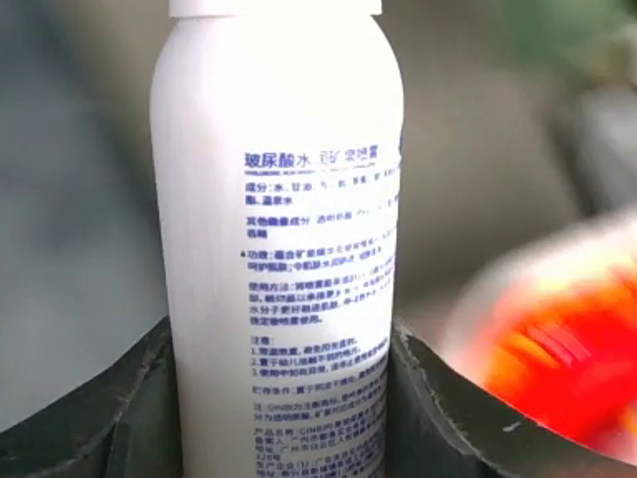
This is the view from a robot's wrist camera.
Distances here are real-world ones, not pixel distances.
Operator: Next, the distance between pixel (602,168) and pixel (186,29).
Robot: My estimate is 0.546 m.
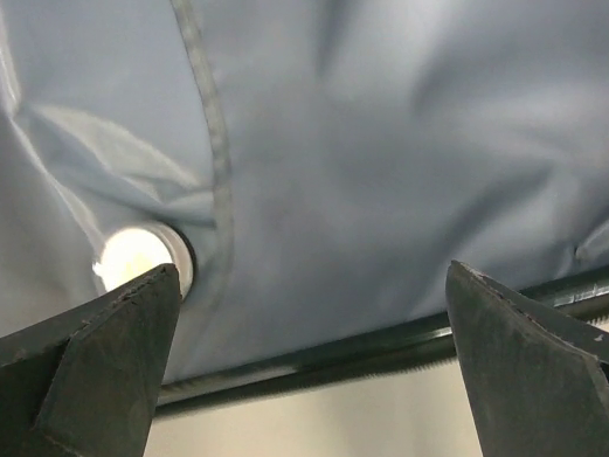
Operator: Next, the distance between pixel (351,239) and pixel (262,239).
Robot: My estimate is 0.058 m.
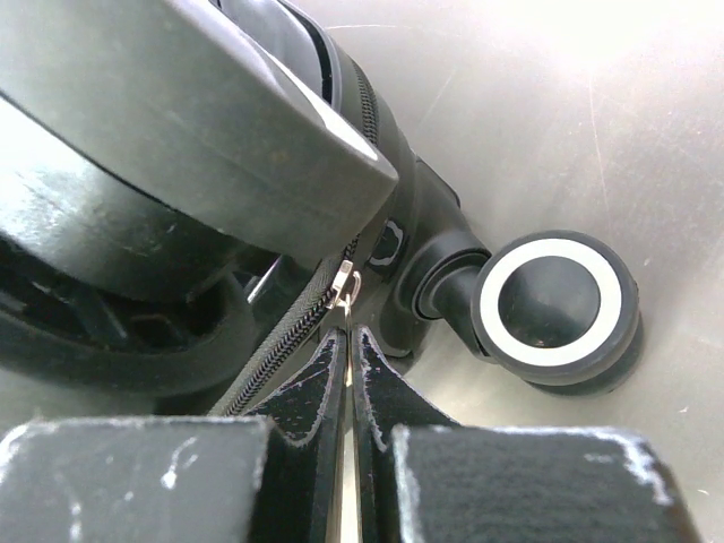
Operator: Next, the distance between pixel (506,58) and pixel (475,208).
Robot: My estimate is 0.092 m.
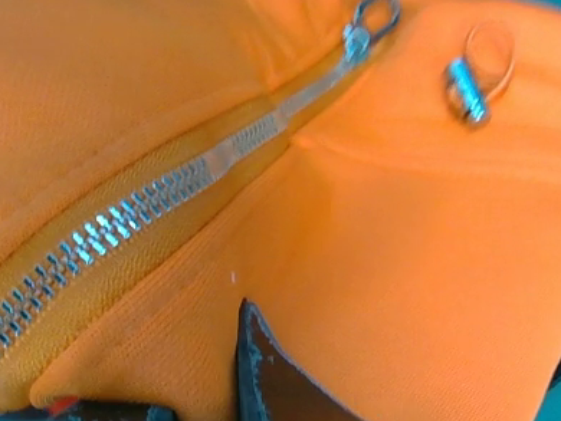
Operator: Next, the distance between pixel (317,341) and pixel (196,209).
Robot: My estimate is 0.066 m.
